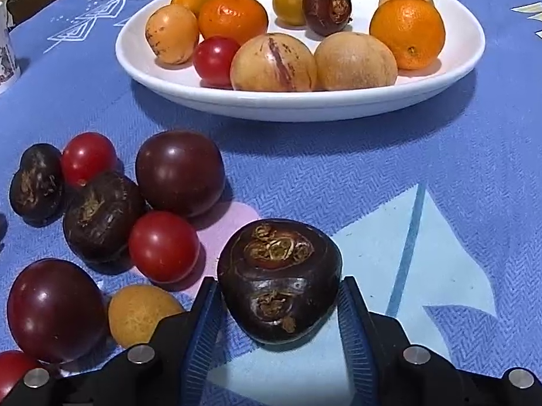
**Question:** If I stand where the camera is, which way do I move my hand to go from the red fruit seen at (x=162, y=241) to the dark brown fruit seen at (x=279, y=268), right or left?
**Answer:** Right

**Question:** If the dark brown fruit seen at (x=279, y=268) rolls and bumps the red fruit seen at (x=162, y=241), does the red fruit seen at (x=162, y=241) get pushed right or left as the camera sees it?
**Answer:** Left

